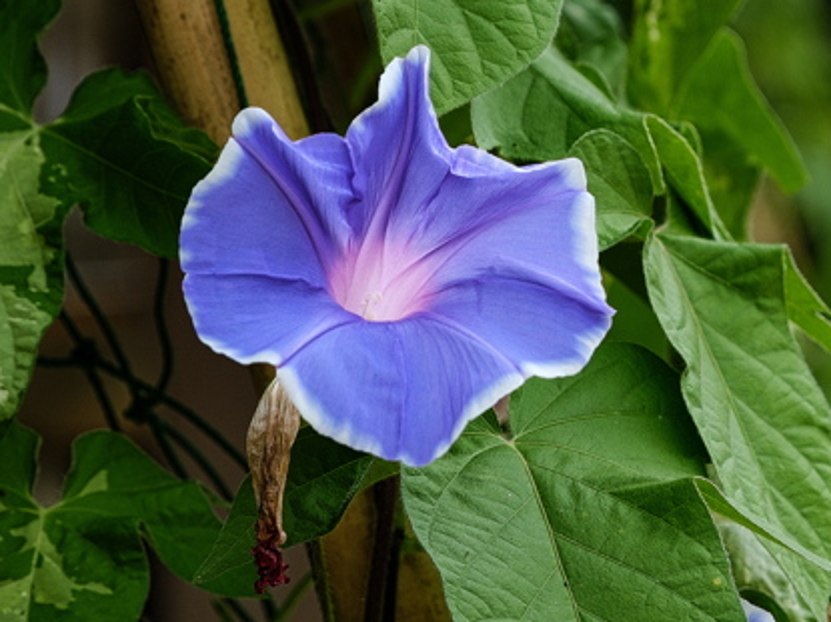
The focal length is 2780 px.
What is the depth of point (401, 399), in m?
0.54
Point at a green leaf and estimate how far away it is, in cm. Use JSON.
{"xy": [601, 615], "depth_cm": 56.5}
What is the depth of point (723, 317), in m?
0.63
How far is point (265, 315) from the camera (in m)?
0.55
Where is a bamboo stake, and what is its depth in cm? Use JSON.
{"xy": [201, 89], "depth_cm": 64.3}
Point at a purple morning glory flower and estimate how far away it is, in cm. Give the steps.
Pixel: (391, 269)
Edge pixels: (181, 231), (607, 313)
Apparent size = sqrt((607 - 181)**2 + (313 - 231)**2) = 434 px
Physical size ~ 8.8 cm
Distance = focal length * physical size / apparent size = 2780 * 8.8 / 434 = 56.4 cm
